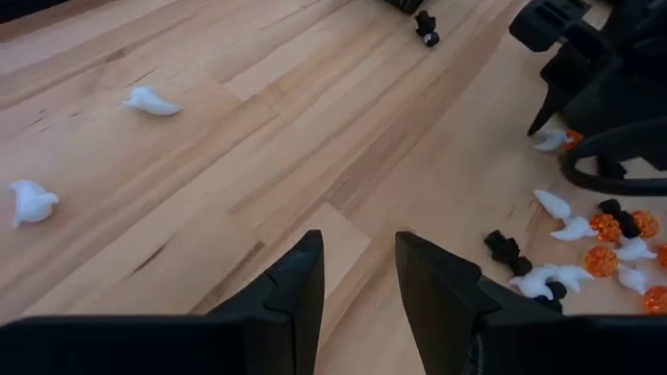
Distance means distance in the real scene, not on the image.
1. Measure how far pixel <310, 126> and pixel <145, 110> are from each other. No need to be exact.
5 inches
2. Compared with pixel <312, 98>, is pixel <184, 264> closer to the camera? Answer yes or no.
yes
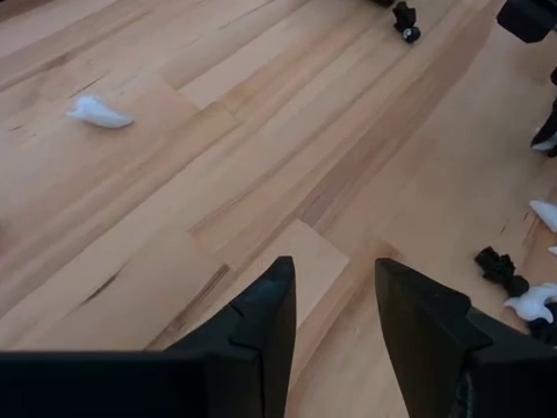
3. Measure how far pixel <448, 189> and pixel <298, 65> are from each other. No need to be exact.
6 inches
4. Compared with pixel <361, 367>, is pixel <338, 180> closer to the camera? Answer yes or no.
no
